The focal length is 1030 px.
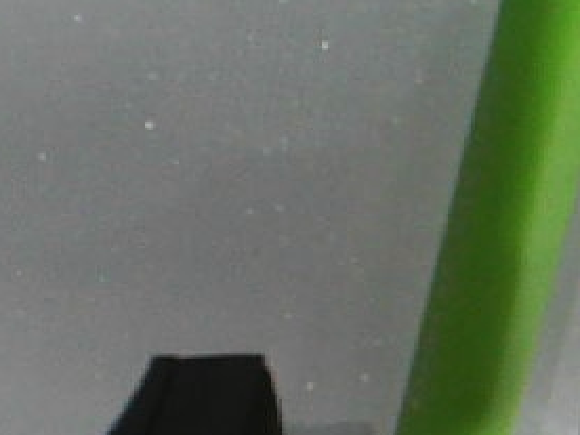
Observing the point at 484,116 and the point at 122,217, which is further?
the point at 122,217

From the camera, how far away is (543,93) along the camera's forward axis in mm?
123

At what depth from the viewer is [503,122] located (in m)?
0.126

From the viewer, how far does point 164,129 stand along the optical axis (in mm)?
148

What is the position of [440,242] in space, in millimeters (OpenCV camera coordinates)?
(21, 4, 143)

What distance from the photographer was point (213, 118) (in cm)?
14.6

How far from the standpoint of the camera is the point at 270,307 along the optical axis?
14.9 centimetres

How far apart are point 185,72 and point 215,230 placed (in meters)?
0.022

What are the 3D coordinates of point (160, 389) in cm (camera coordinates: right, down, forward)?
(-1.3, 1.7, 10.7)

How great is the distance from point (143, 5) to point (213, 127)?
0.064 ft

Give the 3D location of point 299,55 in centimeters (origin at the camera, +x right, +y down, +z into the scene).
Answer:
(0.1, -2.2, 14.3)

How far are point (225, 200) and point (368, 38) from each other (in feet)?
0.100

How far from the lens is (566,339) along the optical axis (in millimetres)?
142

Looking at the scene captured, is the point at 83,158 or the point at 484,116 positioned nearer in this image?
the point at 484,116

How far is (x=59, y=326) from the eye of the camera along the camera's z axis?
155 millimetres

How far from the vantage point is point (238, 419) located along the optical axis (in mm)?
100

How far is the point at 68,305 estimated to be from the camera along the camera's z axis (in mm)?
154

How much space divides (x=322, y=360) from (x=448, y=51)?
4.7 cm

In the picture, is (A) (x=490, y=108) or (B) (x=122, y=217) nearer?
(A) (x=490, y=108)

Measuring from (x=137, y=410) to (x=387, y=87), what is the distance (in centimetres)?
5.9
